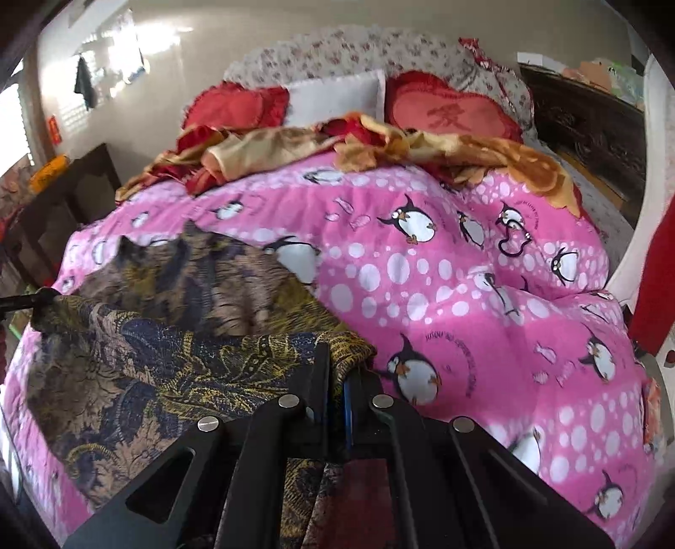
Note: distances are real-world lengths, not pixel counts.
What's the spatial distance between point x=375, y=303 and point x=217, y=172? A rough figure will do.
about 11 inches

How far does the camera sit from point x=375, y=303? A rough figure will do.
about 8 inches

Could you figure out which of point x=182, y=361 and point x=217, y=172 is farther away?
point x=217, y=172

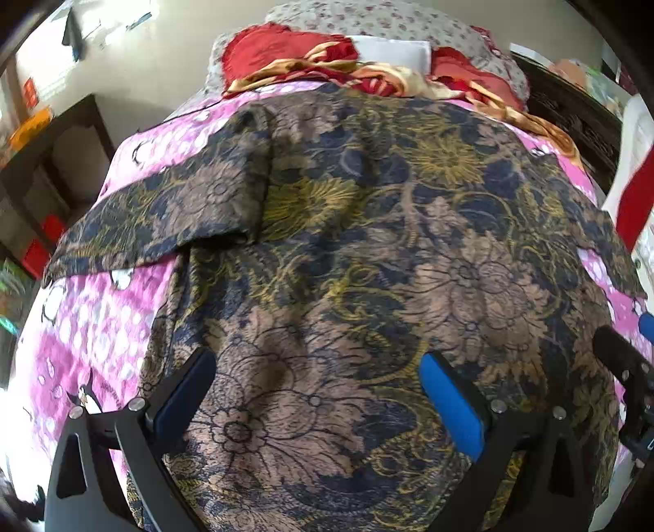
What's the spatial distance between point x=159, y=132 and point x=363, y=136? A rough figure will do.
about 13 inches

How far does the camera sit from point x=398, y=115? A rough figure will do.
about 10 inches

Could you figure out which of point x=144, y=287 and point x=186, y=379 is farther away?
point x=144, y=287

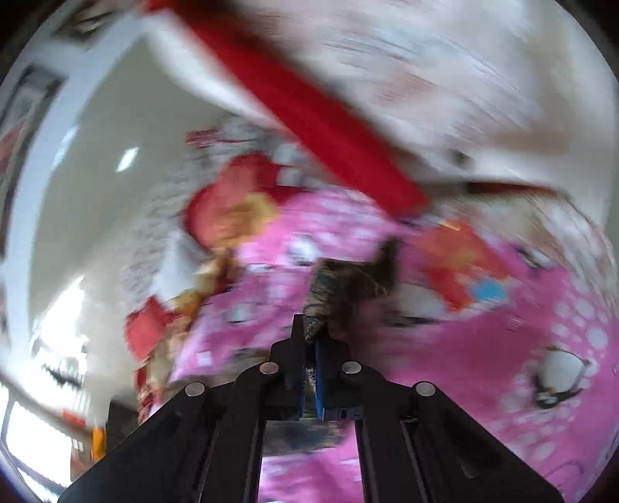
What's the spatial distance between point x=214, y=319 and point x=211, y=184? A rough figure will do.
about 26 inches

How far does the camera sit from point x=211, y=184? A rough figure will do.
about 34 inches

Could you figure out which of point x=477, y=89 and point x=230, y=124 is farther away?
point x=230, y=124

